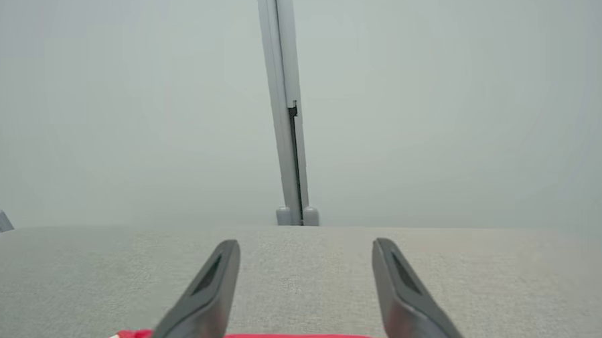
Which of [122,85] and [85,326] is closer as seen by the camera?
[85,326]

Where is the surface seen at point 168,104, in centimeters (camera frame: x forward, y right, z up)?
(82.8, -32.1, 15.3)

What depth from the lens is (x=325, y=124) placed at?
30.63 inches

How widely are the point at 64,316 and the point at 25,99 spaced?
79.3 cm

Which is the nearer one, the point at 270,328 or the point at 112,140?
the point at 270,328

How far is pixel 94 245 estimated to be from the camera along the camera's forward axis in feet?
1.711

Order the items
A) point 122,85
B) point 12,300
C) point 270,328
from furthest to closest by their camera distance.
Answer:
point 122,85, point 12,300, point 270,328

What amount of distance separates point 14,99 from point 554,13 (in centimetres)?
126.1

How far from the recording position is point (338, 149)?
31.14 inches

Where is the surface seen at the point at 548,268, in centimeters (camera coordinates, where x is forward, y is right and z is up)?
(36.4, 28.7, -11.4)

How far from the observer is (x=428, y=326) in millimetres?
70

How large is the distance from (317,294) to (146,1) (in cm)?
72.3

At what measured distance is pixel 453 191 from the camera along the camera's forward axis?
0.772m

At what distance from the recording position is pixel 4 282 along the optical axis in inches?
17.41

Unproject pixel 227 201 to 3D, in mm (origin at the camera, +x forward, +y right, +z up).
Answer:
(892, -200, -87)

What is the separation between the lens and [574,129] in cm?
68.3

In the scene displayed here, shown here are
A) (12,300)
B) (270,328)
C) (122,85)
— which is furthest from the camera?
(122,85)

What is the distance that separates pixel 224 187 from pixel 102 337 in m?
0.580

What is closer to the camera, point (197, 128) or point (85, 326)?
point (85, 326)

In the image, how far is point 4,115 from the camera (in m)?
0.921

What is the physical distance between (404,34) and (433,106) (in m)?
0.155

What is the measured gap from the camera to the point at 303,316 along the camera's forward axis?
0.315m

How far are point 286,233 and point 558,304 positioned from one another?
34.2 cm
